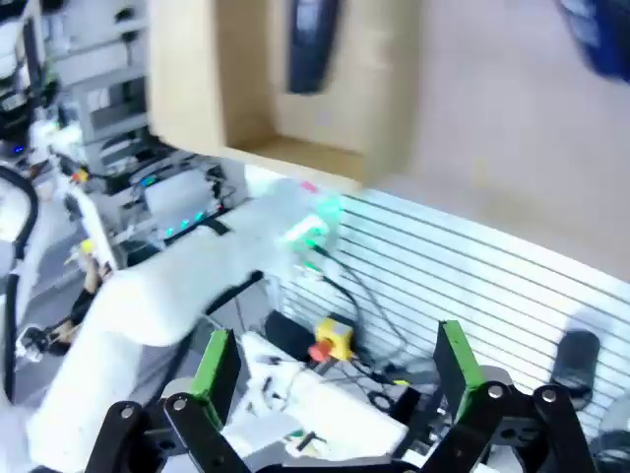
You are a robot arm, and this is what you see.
Prompt: Work out how far the point at (x=458, y=436) is from the camera's viewpoint. (in cm) Digits only.
Response: 7.6

Prompt: Need the farther of the point at (x=127, y=224) and the point at (x=320, y=251) from the camera.
Response: point at (x=127, y=224)

Prompt: What is the distance between the camera and the point at (x=603, y=329) (cm)? Digits only.
Response: 38.3

Prompt: Tell me the distance from the viewpoint to the point at (x=508, y=309). (in cm) Digits only.
Response: 48.6

